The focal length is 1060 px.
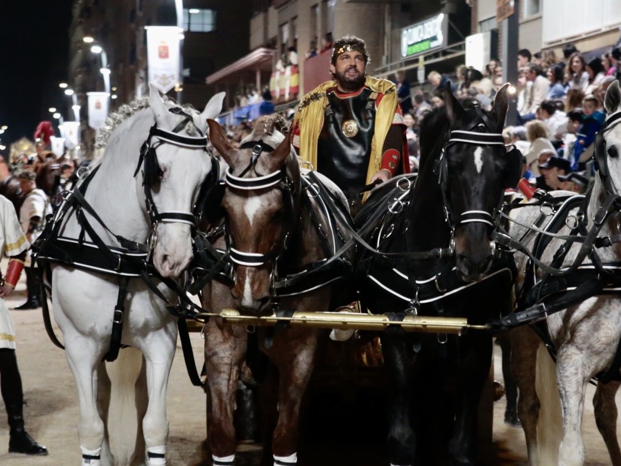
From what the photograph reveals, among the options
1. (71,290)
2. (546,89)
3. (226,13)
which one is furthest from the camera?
(226,13)

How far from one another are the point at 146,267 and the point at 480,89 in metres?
11.5

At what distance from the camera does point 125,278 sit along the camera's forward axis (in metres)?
6.05

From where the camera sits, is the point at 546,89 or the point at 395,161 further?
the point at 546,89

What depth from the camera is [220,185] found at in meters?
5.65

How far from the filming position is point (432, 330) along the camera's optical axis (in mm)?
5446

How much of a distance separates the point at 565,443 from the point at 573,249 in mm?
1039

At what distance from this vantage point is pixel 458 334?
18.3 ft

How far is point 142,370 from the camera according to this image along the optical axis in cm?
702

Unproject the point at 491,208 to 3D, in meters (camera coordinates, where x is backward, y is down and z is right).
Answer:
(-5.20, -0.12, 0.89)

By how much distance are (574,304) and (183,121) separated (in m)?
2.30

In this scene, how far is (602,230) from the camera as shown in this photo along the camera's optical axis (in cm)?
548

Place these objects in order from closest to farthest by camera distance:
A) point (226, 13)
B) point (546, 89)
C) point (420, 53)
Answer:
point (546, 89) < point (420, 53) < point (226, 13)

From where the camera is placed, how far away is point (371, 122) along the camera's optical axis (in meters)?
7.55

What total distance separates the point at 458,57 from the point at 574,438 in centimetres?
2349

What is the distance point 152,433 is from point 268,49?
143 feet

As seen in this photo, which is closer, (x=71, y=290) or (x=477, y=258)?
(x=477, y=258)

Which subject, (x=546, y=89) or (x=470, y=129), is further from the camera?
(x=546, y=89)

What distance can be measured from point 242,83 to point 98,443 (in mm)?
50716

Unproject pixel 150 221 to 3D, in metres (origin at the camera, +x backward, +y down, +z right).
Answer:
(-6.05, -0.06, -0.90)

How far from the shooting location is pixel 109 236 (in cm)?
608

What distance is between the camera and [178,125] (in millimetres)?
5777

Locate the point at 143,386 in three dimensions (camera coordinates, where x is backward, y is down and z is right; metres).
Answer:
(-7.01, 1.00, -1.09)
